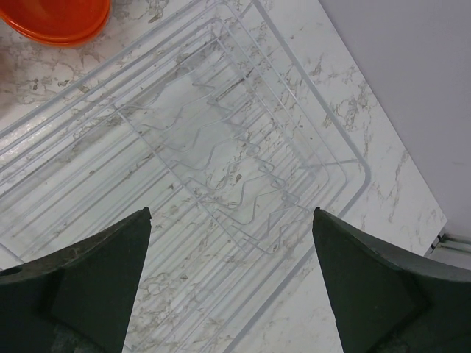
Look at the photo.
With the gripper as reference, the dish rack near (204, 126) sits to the left.
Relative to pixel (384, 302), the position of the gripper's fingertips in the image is higher.
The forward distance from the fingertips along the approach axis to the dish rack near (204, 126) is 24.3 cm.
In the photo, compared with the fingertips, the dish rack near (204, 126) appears higher.
